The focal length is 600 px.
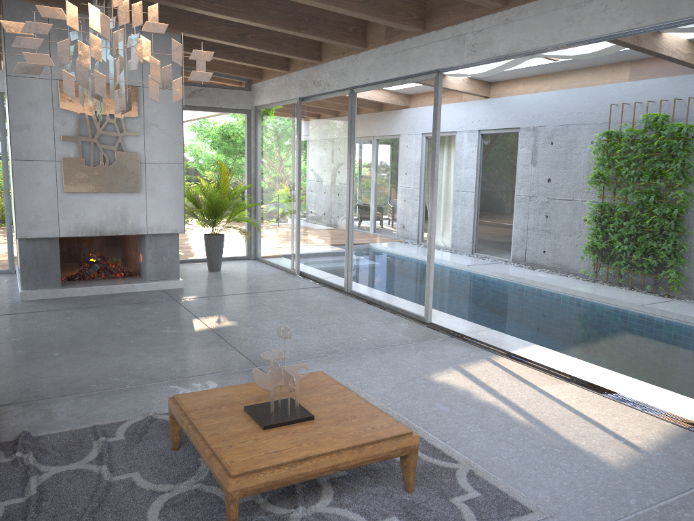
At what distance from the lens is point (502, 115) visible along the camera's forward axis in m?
11.2

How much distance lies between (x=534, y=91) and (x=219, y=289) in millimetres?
6547

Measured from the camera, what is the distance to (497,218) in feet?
38.1

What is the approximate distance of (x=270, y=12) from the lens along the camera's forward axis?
21.7 feet

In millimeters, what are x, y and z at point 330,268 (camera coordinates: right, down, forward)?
(-242, 113, 8746)

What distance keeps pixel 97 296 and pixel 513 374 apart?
17.5 feet

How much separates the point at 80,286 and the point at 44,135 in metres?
1.93

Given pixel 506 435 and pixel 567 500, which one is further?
pixel 506 435

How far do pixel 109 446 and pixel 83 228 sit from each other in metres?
4.67

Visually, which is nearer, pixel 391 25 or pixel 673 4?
pixel 673 4

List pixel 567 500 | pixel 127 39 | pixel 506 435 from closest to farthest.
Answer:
1. pixel 567 500
2. pixel 506 435
3. pixel 127 39

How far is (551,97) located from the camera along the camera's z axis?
33.6 ft

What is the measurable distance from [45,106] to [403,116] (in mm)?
4303

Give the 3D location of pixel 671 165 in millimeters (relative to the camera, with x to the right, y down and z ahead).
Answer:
(4424, -1290, 8200)

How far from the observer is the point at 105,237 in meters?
9.75

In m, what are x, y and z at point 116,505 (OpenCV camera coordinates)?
(-1.17, 1.24, 3.04)

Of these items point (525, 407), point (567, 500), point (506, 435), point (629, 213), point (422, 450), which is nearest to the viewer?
point (567, 500)

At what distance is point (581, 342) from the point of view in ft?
21.0

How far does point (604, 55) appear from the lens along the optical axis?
815 cm

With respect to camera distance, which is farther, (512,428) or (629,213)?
(629,213)

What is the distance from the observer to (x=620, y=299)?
8228mm

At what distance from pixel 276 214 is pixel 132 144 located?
2.92 m

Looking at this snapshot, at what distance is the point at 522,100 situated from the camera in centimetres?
1079
